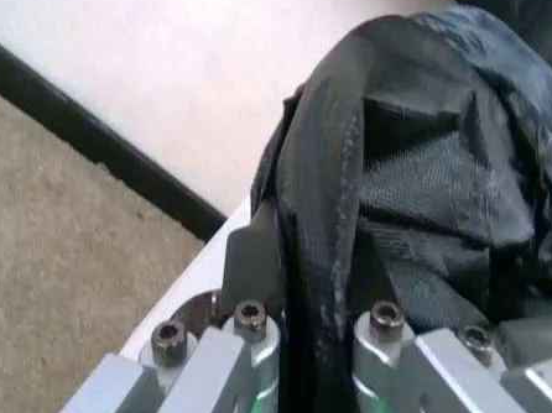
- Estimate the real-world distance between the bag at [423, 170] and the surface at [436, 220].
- 1.3 centimetres
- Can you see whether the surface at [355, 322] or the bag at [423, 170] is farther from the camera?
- The bag at [423, 170]
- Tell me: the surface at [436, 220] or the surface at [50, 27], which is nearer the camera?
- The surface at [436, 220]
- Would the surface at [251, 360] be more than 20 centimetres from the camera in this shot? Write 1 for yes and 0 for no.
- 0
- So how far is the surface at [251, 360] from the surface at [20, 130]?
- 56.1 centimetres
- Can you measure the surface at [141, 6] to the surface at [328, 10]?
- 22.5 centimetres
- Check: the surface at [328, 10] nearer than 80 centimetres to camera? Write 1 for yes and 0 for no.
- 1
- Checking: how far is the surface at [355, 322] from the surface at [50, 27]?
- 54.2 centimetres
